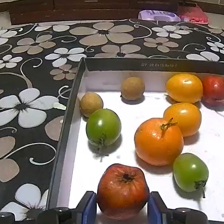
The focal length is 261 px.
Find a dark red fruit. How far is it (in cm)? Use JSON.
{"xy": [122, 195], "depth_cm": 14.8}
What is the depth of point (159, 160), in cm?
19.9
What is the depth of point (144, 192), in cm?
15.3
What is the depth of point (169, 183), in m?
0.20
